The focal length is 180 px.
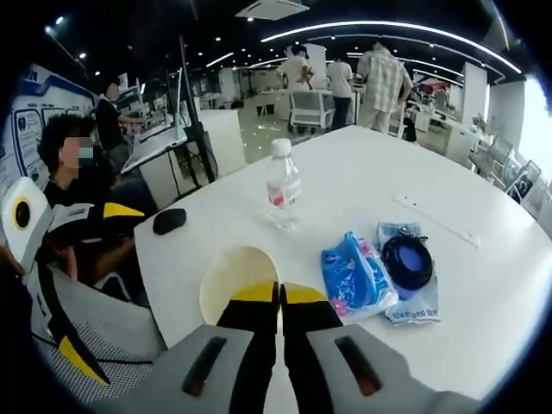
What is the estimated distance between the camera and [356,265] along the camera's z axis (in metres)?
0.24

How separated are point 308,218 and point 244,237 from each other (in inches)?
5.48

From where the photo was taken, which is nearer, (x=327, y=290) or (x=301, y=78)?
(x=327, y=290)

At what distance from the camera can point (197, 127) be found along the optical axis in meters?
0.67

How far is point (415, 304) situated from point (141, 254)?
1.823 feet

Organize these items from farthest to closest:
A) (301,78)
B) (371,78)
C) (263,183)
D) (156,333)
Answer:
(301,78) > (371,78) > (263,183) > (156,333)

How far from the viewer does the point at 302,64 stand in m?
2.13

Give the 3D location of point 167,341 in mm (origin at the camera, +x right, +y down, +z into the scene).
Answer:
(-175, 218, 185)

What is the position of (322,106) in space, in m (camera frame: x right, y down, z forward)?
(0.571, -1.276, 2.109)

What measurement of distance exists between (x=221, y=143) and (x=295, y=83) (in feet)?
5.18

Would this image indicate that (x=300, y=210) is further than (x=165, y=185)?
No

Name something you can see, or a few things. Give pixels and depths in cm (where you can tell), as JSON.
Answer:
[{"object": "clear water bottle", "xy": [283, 185]}, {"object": "white strip", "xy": [435, 216]}, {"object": "blue packet", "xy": [352, 276], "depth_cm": 24.2}, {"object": "white table", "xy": [345, 172], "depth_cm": 52.7}, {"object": "cream paper cup", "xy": [231, 280], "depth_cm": 14.0}]

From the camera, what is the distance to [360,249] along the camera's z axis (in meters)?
0.25

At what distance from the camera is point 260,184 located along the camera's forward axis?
1.673ft

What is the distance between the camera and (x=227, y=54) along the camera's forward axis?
4210 mm

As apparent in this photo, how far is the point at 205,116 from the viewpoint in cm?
178.9

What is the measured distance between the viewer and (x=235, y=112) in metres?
1.78

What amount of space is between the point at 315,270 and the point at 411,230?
8.36 inches
